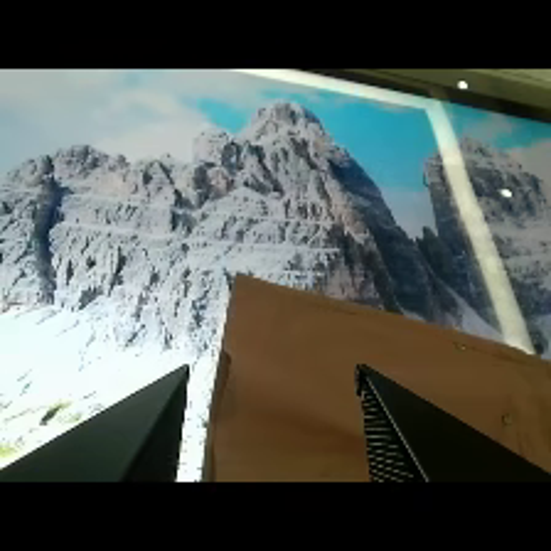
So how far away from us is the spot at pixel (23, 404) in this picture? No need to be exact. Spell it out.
Four hundred fifty-one millimetres
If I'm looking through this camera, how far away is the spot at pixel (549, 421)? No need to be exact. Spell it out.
Five hundred sixty-five millimetres
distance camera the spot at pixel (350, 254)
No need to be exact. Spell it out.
Six hundred fifty-seven millimetres
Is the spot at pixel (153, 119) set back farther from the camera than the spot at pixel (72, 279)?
Yes
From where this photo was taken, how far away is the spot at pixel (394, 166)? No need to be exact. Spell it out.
Seven hundred eighty-nine millimetres
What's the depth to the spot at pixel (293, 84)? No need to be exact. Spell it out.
Eight hundred fifty millimetres
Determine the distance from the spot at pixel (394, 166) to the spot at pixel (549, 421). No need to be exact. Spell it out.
Three hundred seventy-nine millimetres
